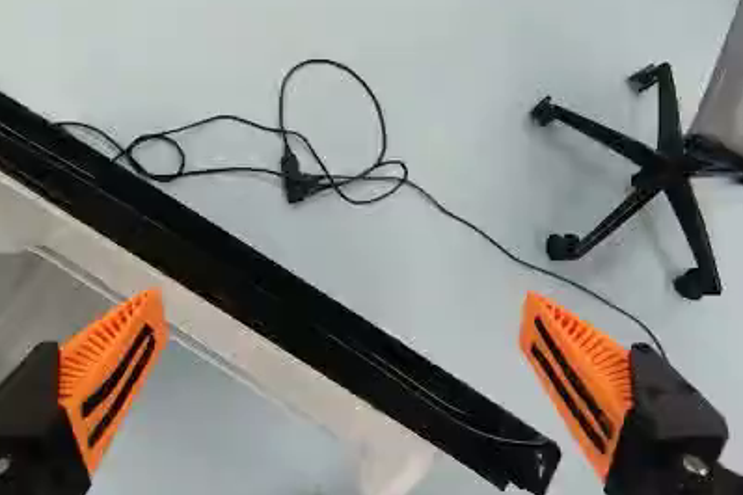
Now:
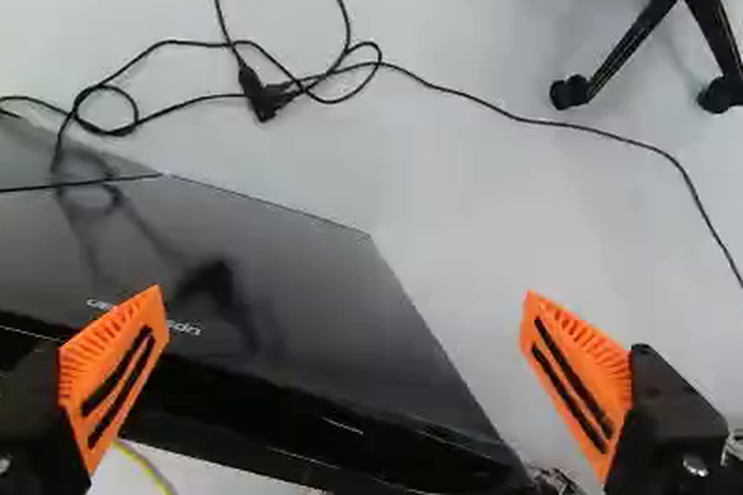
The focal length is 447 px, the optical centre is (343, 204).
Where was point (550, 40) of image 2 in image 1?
[549, 201]
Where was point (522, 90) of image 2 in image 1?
[523, 237]
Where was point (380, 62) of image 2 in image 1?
[405, 180]
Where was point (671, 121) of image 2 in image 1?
[649, 297]
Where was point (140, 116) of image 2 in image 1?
[185, 169]
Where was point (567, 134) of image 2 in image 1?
[555, 283]
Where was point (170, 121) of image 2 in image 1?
[210, 181]
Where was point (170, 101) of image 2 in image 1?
[215, 164]
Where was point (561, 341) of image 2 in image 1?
on the gripper
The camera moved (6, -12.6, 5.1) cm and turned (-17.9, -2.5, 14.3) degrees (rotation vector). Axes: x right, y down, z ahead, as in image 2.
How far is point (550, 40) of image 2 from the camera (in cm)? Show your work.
Match in image 1: (549, 201)
Lens distortion: small
Corrected for the turn = (549, 201) rotated by (17.9, 2.5, -14.3) degrees = (563, -4)
Shift in y = -4 − 40 = -44 px
Pixels from centre = -4 − 204 = -208 px
Depth = (focal length × move down − pixels from centre × move ahead) / shift = (447 × (-12.6) − (-208) × 5.1) / (-44) = (-5632.2 − (-1060.8)) / (-44) = -4571.4 / (-44) = 103.9 cm
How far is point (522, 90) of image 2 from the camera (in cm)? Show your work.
Match in image 1: (523, 237)
Lens distortion: small
Corrected for the turn = (523, 237) rotated by (17.9, 2.5, -14.3) degrees = (539, 44)
Shift in y = 44 − 90 = -46 px
Pixels from centre = 44 − 204 = -160 px
Depth = (focal length × move down − pixels from centre × move ahead) / shift = (447 × (-12.6) − (-160) × 5.1) / (-46) = (-5632.2 − (-816)) / (-46) = -4816.2 / (-46) = 104.7 cm
